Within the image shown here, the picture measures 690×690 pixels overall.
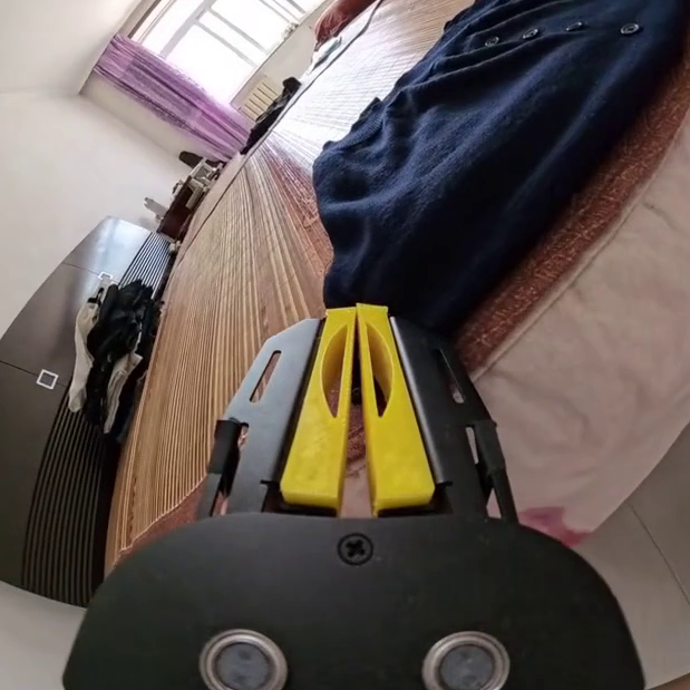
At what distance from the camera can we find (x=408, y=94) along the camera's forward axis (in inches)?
11.22

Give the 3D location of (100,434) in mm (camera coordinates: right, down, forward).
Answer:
(-1051, 414, 1107)

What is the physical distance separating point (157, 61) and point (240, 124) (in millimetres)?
1587

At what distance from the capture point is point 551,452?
149 millimetres

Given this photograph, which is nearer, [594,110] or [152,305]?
[594,110]

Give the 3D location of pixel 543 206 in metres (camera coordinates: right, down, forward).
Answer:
(0.108, -0.073, 0.140)

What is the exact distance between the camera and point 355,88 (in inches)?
22.18

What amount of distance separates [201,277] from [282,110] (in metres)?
1.009

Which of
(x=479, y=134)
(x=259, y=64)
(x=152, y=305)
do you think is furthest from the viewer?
(x=259, y=64)

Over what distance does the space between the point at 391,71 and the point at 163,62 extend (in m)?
4.759

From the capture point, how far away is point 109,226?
201.1 centimetres

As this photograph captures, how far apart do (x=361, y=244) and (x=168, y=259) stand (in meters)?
2.658

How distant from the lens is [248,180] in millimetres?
943

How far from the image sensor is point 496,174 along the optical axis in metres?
0.155

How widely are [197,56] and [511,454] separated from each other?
5.466 meters

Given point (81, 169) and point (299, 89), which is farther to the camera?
point (81, 169)

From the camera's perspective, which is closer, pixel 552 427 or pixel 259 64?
pixel 552 427

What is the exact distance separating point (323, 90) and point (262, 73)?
4163mm

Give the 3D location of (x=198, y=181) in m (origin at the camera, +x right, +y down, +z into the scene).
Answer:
(-1.369, -1.480, 2.482)

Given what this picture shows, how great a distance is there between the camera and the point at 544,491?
0.482 feet

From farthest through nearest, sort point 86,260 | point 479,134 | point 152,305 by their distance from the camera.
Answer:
point 86,260
point 152,305
point 479,134

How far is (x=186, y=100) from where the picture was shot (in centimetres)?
323.9

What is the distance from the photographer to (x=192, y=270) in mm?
1008
